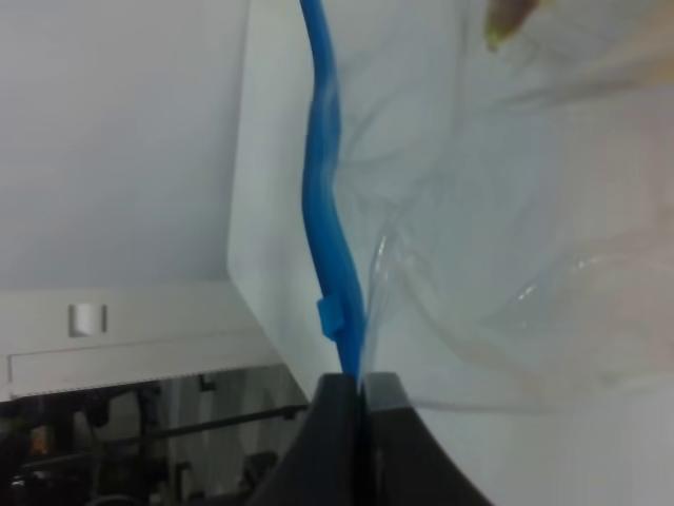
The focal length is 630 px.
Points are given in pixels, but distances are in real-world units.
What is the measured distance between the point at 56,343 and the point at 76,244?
563 mm

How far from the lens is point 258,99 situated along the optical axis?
0.664 m

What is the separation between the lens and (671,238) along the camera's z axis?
0.835ft

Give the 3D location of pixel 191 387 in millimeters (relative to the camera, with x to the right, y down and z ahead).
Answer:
(-825, 750, 3671)

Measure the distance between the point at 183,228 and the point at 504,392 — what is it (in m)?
0.586

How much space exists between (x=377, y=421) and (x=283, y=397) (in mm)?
2354

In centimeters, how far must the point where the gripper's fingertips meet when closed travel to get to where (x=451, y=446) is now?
26.6

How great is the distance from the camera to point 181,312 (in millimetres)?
1347

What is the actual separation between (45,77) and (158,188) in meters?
0.176

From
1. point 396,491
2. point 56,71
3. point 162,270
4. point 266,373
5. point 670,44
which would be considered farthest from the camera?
point 266,373

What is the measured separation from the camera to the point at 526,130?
1.012ft

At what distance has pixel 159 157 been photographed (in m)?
0.743

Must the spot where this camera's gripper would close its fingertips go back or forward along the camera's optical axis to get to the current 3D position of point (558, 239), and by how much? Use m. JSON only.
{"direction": "forward", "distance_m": 0.168}

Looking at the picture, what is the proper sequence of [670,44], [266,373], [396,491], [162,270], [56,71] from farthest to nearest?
[266,373] > [162,270] > [56,71] > [670,44] > [396,491]

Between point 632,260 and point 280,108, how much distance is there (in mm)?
416

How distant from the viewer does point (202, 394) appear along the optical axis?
3.458m

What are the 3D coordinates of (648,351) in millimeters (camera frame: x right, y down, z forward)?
(129, 39, 264)

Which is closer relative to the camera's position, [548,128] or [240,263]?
[548,128]

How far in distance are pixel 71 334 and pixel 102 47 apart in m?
0.774

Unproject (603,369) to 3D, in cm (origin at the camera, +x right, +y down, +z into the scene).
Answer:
(11.7, 4.9, 27.8)

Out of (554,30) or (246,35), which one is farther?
(246,35)

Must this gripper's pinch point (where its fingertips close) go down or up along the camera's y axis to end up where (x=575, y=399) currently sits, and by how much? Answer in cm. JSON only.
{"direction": "down", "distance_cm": 3.4}

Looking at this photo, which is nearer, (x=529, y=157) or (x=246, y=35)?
(x=529, y=157)

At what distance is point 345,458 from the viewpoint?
87mm

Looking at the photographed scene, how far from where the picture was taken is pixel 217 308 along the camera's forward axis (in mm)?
1375

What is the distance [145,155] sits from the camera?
2.413 feet

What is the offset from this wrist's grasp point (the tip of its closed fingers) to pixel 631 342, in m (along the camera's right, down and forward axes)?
(0.119, 0.005, 0.148)
